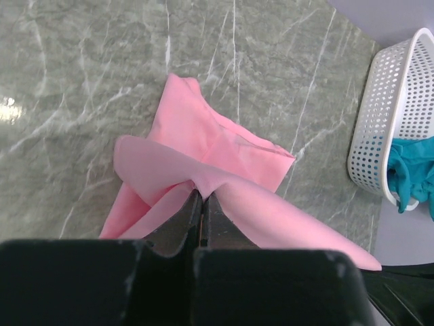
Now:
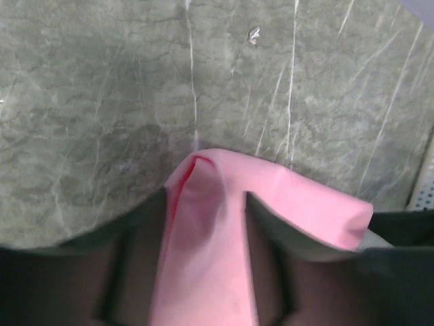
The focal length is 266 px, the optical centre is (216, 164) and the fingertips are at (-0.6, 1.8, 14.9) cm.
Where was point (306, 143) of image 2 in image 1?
[249, 70]
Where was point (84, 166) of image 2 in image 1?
[99, 36]
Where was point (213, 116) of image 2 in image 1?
[180, 29]
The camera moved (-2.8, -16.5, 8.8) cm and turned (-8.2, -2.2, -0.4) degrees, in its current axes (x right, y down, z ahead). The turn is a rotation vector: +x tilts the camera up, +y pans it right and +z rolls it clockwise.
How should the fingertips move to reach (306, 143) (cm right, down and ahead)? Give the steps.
Match in image 1: (249, 70)
Lens distortion: small
Without the rotation = (249, 70) rotated by (8.2, 2.2, 0.4) degrees = (263, 24)
Parallax in y = 24 - 143 = -119 px
Pixels from centre = 24 - 164 = -140 px
Depth = (focal length * move down - pixels from centre * move ahead) / parallax = (266 * (-16.5) - (-140) * 8.8) / (-119) = (-4389 - (-1232)) / (-119) = -3157 / (-119) = 26.5 cm
Right of the camera = (x - centre x) * depth / focal length = (306 - 216) * 26.5 / 266 = 9.0 cm
Down from the camera = (y - centre y) * depth / focal length = (143 - 164) * 26.5 / 266 = -2.1 cm
Offset = (right, down, depth) - fingertips = (9.0, -2.1, 26.5) - (-0.6, 1.8, 14.9) = (9.6, -3.9, 11.6) cm
Between the fingers? no
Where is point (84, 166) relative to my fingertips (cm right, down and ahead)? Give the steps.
Match in image 1: (99, 36)
Lens distortion: small
Without the rotation = (99, 36) rotated by (8.2, 2.2, 0.4) degrees = (103, -13)
Parallax in y = -13 - 166 = -179 px
Pixels from centre = -13 - 164 = -177 px
Depth = (focal length * move down - pixels from centre * move ahead) / parallax = (266 * (-16.5) - (-177) * 8.8) / (-179) = (-4389 - (-1557.6)) / (-179) = -2831.4 / (-179) = 15.8 cm
Right of the camera = (x - centre x) * depth / focal length = (84 - 216) * 15.8 / 266 = -7.8 cm
Down from the camera = (y - centre y) * depth / focal length = (166 - 164) * 15.8 / 266 = 0.1 cm
Offset = (right, down, depth) - fingertips = (-7.8, 0.1, 15.8) - (-0.6, 1.8, 14.9) = (-7.2, -1.7, 0.9) cm
Between the fingers? no
